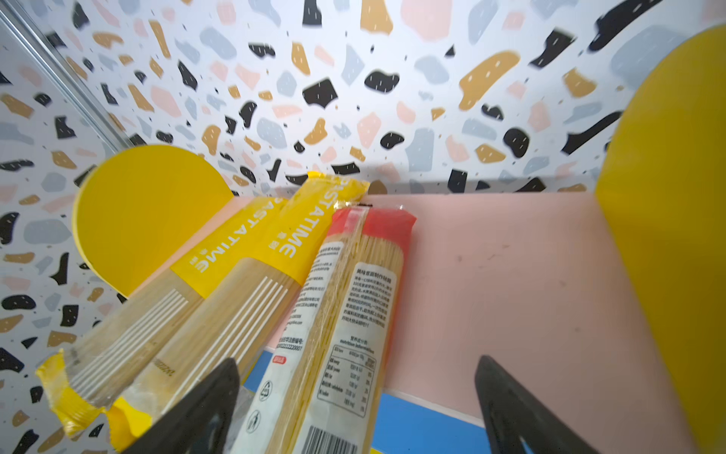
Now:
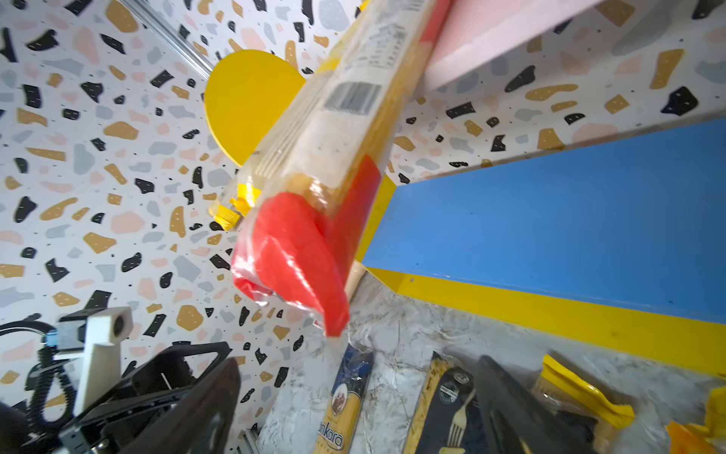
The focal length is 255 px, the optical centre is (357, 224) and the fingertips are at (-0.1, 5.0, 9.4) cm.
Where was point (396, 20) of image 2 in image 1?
[367, 336]
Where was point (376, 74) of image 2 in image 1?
[352, 426]
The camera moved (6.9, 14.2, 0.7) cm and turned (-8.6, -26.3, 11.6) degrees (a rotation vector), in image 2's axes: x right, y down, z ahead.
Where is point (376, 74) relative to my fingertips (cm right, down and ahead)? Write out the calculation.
Match in image 1: (352, 426)
Lens distortion: small
Corrected for the turn = (352, 426) rotated by (8.6, 26.3, -11.6) degrees = (511, 377)
Shift in y = 377 - 74 = 303 px
Pixels from centre = 377 - 224 = 153 px
Depth = (focal length × move down - pixels from centre × move ahead) / shift = (255 × 14.2 - 153 × 0.7) / 303 = (3621 - 107.1) / 303 = 3513.9 / 303 = 11.6 cm
Right of the camera ≈ 0.9 cm
Down from the camera ≈ -6.4 cm
Offset = (right, down, depth) - fingertips = (0.9, -6.4, 11.6) - (-0.1, 5.0, 9.4) = (1.0, -11.4, 2.2) cm
Would closing now pinch that exact spot? no
